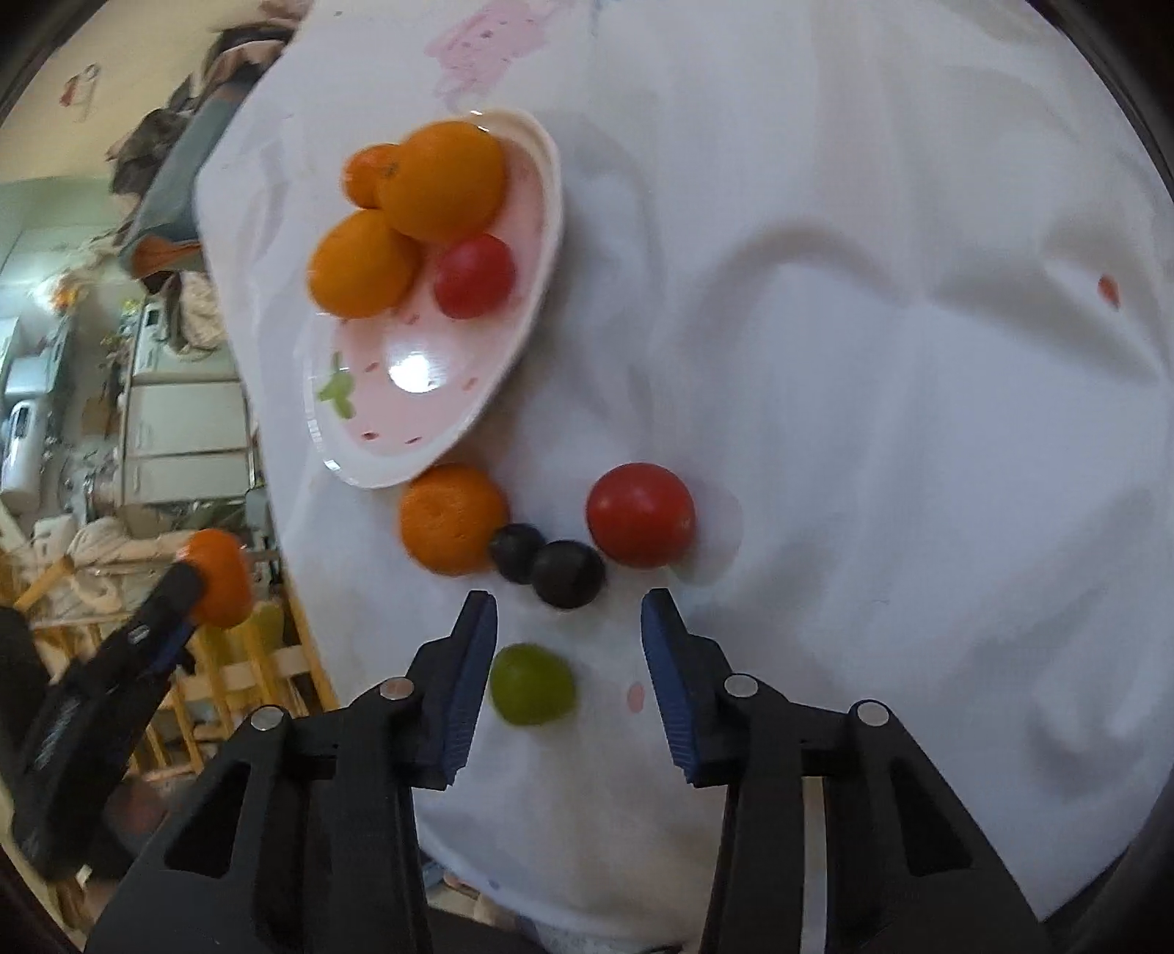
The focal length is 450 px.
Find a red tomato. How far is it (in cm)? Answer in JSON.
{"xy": [642, 518], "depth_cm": 12.1}
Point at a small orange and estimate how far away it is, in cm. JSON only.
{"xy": [450, 511], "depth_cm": 16.2}
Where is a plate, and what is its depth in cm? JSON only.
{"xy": [397, 385], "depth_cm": 22.4}
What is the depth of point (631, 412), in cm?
14.1
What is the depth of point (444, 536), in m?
0.163
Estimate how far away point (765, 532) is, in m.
0.113
